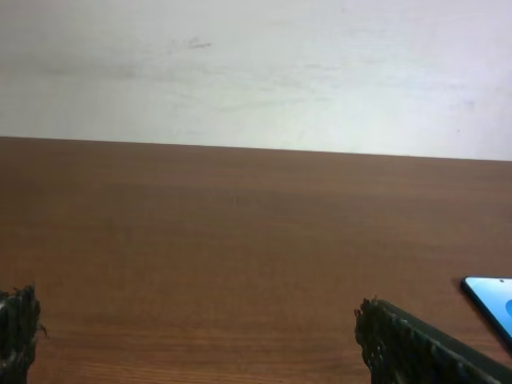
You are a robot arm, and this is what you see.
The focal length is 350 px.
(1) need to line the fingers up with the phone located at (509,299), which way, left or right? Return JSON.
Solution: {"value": "right"}
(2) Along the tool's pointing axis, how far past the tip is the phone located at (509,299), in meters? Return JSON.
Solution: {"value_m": 0.175}
